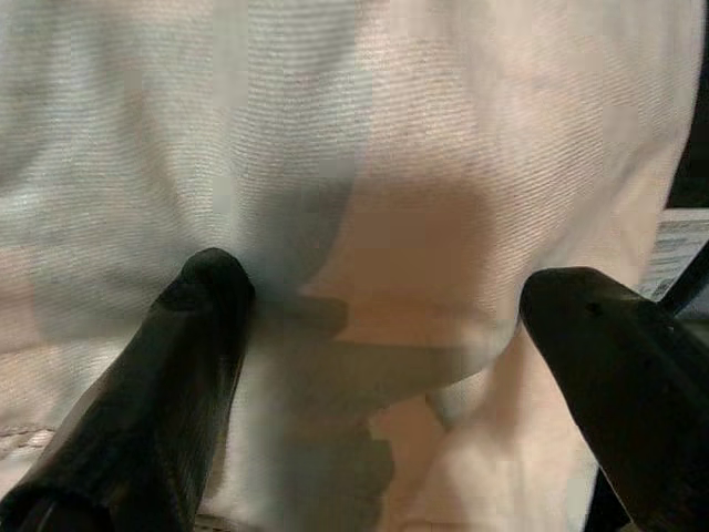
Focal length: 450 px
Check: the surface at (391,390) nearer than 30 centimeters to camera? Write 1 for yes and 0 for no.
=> 1
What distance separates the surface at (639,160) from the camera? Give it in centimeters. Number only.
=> 10.6
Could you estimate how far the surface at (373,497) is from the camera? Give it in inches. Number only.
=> 4.7
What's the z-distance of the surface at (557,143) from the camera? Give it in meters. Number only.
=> 0.083
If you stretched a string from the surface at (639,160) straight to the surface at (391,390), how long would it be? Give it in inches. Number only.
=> 3.2
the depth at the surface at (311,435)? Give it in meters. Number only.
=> 0.105
